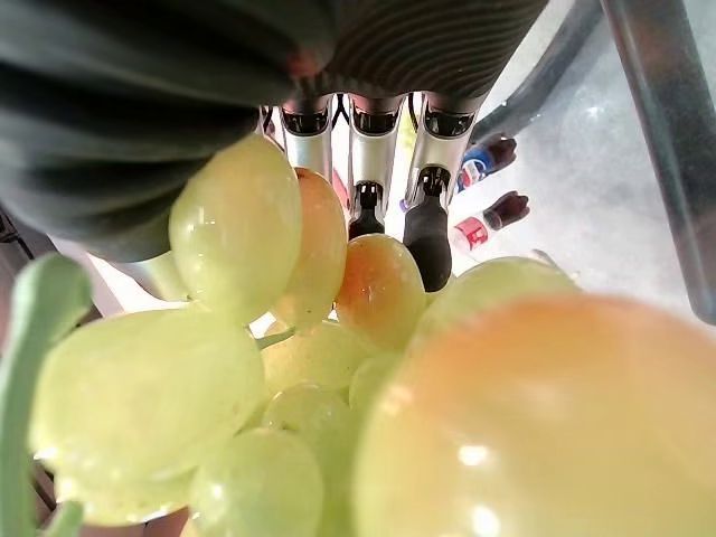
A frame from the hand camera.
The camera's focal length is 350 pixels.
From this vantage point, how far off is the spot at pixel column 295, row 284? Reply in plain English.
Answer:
Around 72 mm.
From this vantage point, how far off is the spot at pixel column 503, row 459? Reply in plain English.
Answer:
Around 62 mm.
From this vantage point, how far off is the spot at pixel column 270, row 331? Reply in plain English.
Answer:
Around 75 mm.
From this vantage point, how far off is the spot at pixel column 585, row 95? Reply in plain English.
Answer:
Around 558 mm.
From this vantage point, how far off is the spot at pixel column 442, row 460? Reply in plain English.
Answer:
Around 64 mm.
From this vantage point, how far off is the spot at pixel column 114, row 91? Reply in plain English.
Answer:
Around 38 mm.
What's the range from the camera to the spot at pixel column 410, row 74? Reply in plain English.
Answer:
The spot at pixel column 410, row 74 sits about 73 mm away.
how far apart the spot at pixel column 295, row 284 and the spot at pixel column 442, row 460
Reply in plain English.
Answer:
Close to 43 mm.
